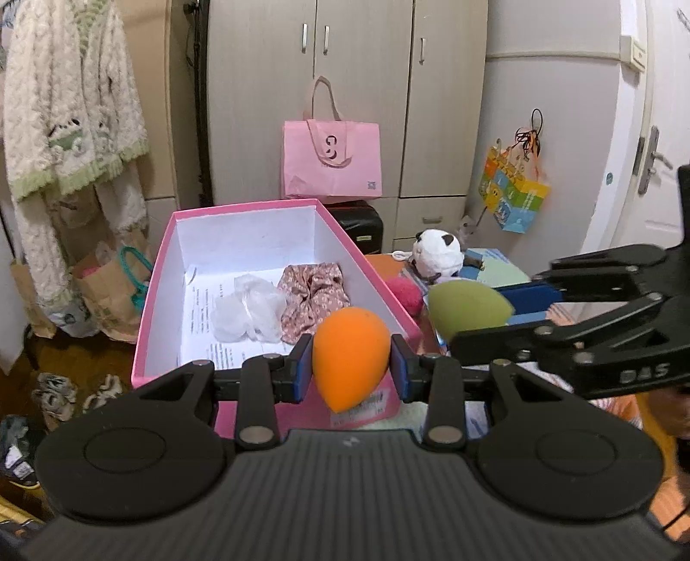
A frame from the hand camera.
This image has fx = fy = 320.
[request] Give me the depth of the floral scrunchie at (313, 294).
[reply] 14.9 inches
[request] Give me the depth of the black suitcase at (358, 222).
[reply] 40.0 inches
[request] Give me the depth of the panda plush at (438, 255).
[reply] 18.0 inches
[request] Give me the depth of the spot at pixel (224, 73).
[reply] 33.1 inches
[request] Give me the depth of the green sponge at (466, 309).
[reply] 6.2 inches
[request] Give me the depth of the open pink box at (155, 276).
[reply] 10.5 inches
